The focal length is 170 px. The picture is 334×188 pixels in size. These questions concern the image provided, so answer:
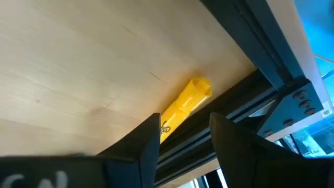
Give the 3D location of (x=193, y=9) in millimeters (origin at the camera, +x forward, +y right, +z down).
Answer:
(85, 13, -43)

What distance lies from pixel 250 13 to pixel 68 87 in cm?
10.9

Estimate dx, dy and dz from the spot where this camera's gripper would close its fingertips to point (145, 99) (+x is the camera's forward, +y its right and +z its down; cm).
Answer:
(1.6, -2.6, -1.4)

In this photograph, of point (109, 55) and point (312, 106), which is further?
point (312, 106)

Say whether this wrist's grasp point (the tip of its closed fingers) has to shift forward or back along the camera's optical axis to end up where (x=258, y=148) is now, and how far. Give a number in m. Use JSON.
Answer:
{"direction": "back", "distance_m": 0.045}

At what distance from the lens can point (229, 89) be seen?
0.134 meters

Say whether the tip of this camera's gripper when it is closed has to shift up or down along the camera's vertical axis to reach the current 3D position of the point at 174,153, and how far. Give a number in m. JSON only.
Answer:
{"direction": "down", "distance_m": 0.040}

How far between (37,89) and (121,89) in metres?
0.048

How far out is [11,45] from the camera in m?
0.080

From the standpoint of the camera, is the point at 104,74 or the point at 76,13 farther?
the point at 104,74

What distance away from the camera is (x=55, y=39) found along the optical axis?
0.269 feet

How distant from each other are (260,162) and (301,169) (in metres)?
0.016

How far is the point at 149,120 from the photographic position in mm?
96

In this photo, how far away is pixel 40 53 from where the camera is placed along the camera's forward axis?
86 mm

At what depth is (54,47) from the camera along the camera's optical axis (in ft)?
0.278

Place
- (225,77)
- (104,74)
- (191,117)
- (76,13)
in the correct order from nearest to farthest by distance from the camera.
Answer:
(76,13) → (104,74) → (225,77) → (191,117)

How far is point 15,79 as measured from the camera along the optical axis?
0.305ft

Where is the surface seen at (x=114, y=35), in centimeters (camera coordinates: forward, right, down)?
(8.7, -2.7, -3.0)

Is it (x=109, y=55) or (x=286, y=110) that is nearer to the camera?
(x=109, y=55)

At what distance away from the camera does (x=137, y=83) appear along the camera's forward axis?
0.369ft

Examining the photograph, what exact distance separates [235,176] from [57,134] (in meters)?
0.130

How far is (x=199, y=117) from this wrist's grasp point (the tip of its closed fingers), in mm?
45

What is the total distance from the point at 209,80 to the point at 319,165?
0.088m

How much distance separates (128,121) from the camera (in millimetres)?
140

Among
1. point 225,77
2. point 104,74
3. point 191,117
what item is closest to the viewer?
point 104,74

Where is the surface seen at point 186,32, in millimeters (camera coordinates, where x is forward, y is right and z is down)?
(93, 11, -34)
